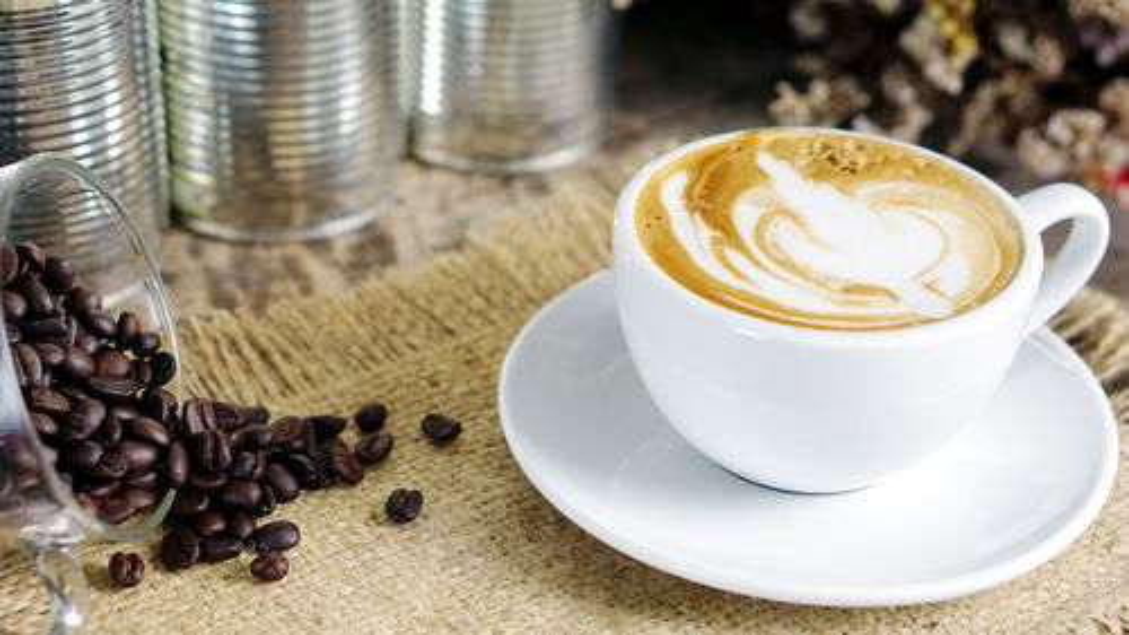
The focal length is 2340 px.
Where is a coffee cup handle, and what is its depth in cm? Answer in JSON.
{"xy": [1071, 249], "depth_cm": 58.6}
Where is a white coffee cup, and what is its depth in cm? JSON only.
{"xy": [836, 371], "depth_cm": 51.7}
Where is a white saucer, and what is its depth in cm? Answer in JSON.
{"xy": [789, 532], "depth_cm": 54.5}
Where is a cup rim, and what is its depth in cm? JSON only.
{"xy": [823, 335], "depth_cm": 51.5}
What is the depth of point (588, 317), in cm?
61.5
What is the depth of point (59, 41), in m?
0.608
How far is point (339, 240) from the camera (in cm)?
71.1
